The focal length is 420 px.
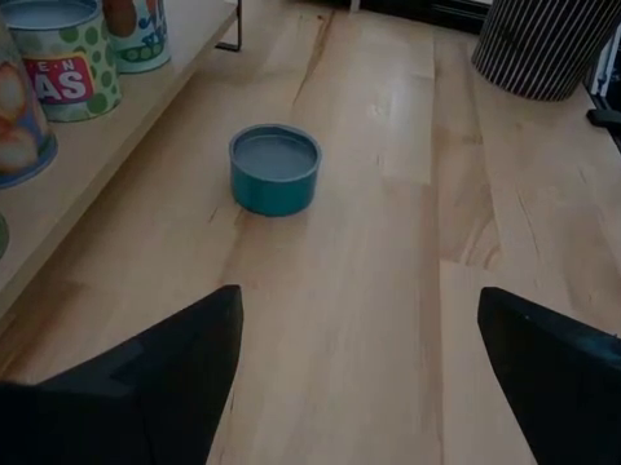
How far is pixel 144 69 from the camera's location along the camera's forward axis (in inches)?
12.70

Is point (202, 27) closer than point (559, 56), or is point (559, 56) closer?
point (202, 27)

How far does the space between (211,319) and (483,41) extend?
53.5 cm

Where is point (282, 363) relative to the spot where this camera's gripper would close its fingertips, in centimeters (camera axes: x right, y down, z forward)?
(-3.0, 5.2, 12.2)

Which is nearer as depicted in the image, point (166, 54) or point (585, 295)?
point (585, 295)

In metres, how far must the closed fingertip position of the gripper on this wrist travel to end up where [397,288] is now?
0.171

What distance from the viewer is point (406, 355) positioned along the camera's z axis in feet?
0.794

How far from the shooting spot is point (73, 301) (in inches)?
9.50

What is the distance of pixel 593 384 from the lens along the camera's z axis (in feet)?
0.216

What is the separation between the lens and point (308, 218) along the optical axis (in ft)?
1.004

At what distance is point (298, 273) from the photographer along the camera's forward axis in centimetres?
27.3

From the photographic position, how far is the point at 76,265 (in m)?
0.257

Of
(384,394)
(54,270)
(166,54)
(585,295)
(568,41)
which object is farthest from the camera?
(568,41)

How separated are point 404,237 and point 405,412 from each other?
0.128 metres

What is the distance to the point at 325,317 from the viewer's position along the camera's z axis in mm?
253

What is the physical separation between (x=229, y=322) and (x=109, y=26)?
28.2cm

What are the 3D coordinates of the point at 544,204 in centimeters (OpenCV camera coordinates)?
(20.1, -2.4, 35.1)

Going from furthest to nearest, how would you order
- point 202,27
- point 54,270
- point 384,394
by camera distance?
1. point 202,27
2. point 54,270
3. point 384,394

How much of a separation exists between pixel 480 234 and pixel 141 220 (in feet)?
0.810

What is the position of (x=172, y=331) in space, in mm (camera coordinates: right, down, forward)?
(-25, 18, 77)

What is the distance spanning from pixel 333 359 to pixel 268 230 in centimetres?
10.3

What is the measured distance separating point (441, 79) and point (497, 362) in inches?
17.94

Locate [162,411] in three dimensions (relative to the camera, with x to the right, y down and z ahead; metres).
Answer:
(-0.023, 0.028, 0.065)

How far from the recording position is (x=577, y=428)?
69 millimetres

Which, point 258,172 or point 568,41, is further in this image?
point 568,41

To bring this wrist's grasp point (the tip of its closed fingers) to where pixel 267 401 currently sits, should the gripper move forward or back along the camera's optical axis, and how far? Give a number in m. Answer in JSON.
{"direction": "forward", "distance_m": 0.108}

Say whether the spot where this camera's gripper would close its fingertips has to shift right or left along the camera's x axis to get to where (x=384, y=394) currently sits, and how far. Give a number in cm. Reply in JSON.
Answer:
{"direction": "right", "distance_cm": 2.5}
